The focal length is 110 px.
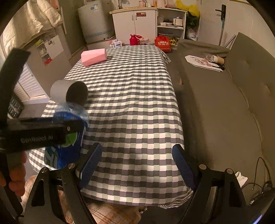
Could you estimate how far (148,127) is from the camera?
19.2 centimetres

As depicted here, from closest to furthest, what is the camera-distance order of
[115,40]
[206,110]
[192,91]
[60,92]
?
[60,92] < [206,110] < [192,91] < [115,40]

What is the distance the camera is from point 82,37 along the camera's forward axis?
1.325 metres

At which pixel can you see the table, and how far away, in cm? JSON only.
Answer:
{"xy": [129, 95], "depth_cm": 24.2}

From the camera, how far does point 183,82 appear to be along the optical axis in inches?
27.75

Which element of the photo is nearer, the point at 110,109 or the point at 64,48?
the point at 110,109

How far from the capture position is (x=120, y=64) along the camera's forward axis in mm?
337

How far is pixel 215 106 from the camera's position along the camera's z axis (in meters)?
0.456

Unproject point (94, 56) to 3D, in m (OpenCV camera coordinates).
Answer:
(-0.161, -0.222, 0.332)

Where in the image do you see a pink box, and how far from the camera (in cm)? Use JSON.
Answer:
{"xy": [93, 56], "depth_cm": 33.2}

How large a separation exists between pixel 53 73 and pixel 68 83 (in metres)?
1.234

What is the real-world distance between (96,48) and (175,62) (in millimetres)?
1372

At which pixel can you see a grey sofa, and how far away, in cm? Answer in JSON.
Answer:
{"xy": [223, 112], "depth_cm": 42.9}

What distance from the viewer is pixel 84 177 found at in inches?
2.52

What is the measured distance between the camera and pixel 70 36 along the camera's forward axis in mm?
1030

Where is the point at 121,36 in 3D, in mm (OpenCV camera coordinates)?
(-270, -1349, 1421)

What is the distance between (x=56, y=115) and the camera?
0.142 metres

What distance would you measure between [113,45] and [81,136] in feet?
5.866

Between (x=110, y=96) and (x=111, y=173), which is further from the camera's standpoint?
(x=110, y=96)

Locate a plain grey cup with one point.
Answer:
(68, 93)

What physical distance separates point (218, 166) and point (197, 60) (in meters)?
0.811
